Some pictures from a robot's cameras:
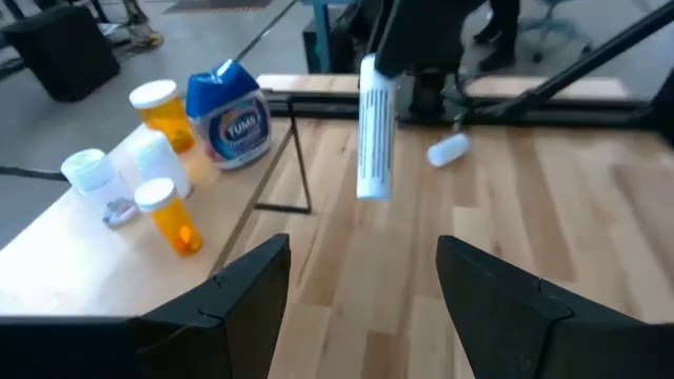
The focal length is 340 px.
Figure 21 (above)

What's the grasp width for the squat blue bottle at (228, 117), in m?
0.07 m.

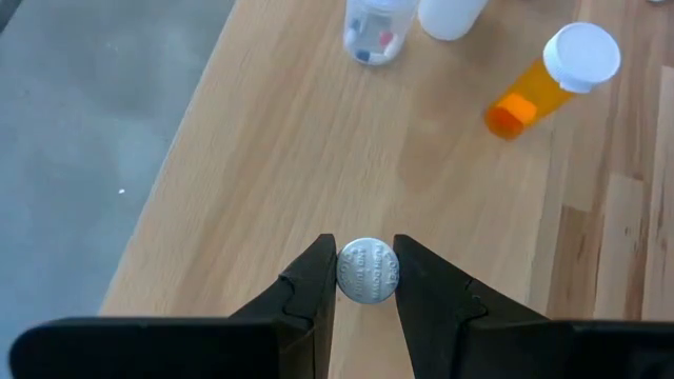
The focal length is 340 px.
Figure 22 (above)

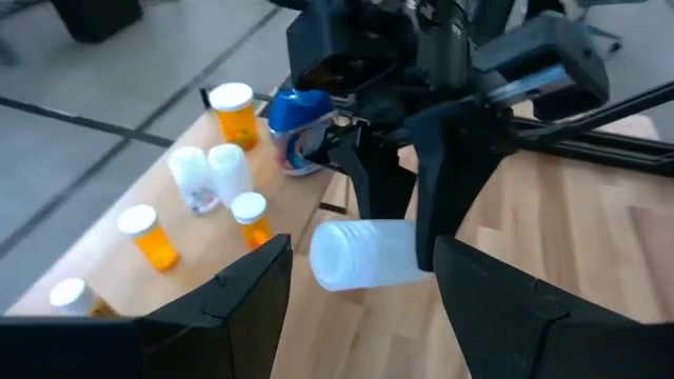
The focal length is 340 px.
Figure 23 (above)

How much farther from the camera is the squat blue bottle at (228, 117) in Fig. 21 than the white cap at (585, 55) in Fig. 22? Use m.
0.17 m.

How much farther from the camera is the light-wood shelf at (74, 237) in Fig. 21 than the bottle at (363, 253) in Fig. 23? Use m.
0.12 m.

